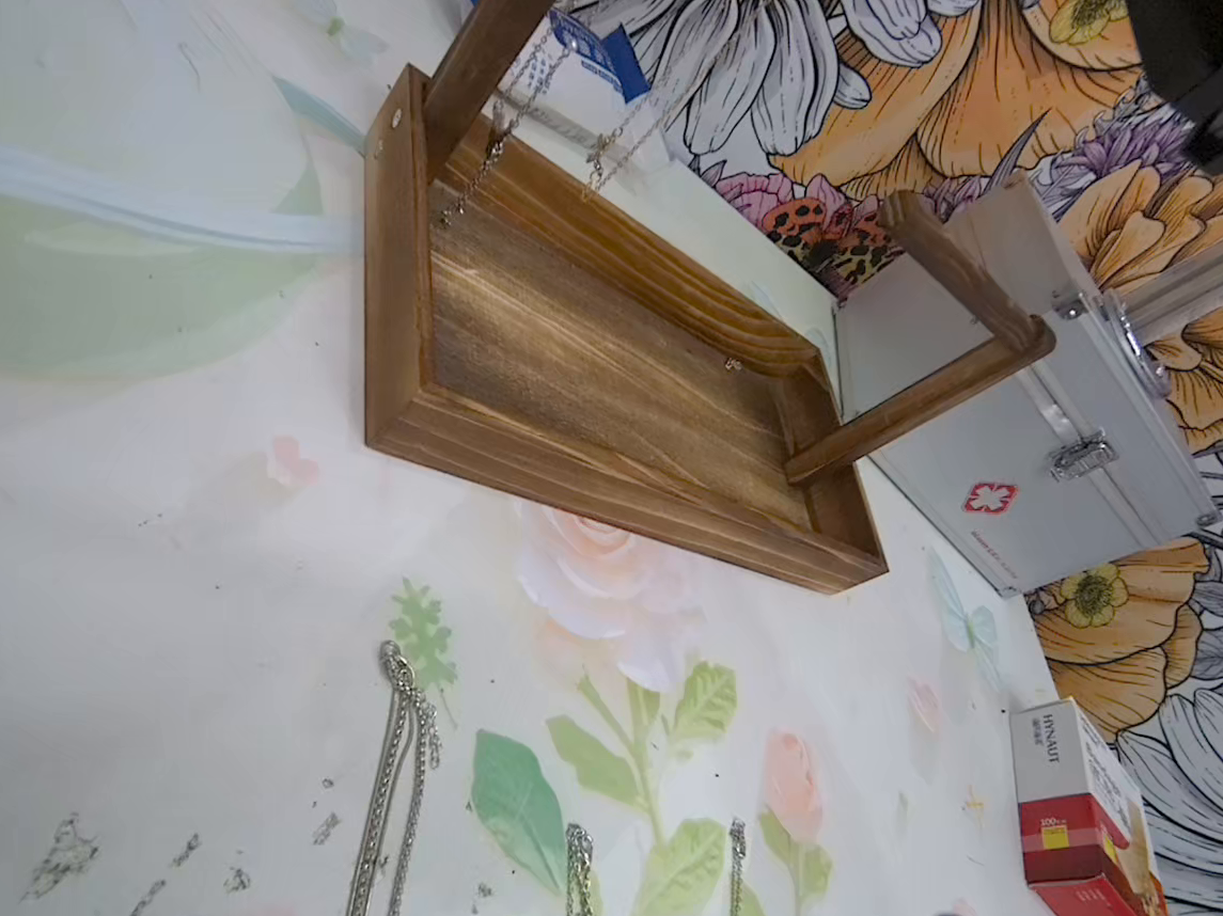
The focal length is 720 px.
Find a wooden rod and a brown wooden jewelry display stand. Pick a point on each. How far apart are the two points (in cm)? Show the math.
Wooden rod: pixel (994, 359), depth: about 36.7 cm
Brown wooden jewelry display stand: pixel (574, 373), depth: about 34.0 cm
Difference in the image plane: about 21.5 cm
Depth difference = 36.7 - 34.0 = 2.7 cm
Total distance = sqrt(difference in the image plane^2 + depth difference^2) = sqrt(21.5^2 + 2.7^2) = 21.7 cm
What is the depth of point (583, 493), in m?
0.29
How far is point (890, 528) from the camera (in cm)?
54.2
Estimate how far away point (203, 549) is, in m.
0.20
